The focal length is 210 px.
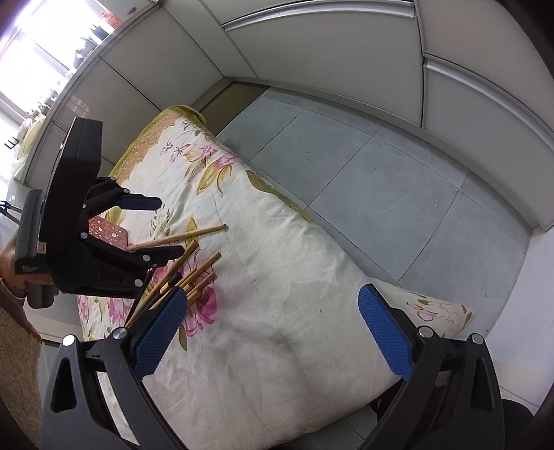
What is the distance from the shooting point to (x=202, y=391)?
0.17 meters

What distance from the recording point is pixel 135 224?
0.34m

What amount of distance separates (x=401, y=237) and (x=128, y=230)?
0.58m

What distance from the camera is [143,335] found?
65 mm

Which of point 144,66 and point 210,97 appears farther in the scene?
point 210,97

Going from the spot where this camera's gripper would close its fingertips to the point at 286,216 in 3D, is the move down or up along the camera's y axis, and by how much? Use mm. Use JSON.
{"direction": "up", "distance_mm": 48}

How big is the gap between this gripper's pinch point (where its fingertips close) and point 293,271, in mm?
46

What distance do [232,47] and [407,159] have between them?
81.2 cm

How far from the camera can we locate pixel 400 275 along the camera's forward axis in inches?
15.73

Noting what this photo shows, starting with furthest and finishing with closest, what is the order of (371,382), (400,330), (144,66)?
(144,66), (371,382), (400,330)

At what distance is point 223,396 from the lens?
0.15 m

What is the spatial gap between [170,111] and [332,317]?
632 millimetres

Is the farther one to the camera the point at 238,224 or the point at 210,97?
the point at 210,97

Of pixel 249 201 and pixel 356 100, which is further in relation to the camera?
pixel 356 100

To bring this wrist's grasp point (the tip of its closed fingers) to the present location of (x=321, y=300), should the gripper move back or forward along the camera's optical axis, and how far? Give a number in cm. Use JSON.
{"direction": "forward", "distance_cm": 2.4}

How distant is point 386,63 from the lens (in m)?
0.30

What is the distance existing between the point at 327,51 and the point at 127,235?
63.7 cm

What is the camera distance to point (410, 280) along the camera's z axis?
1.258 feet

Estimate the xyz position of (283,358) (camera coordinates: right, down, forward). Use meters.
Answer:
(0.008, 0.103, 0.148)

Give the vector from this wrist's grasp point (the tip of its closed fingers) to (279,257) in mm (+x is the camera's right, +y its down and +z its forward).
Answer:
(4, -12, 54)

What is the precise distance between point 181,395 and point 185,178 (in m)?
0.30

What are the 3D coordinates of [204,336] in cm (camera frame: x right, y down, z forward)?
(-7.0, 11.0, 19.0)

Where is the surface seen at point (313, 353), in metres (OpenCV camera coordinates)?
(0.030, 0.094, 0.140)

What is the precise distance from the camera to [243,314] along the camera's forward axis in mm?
179

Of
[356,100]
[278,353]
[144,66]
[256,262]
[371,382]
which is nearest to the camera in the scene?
[371,382]

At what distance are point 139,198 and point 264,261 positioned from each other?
0.16 metres

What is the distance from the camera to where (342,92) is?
20.45 inches
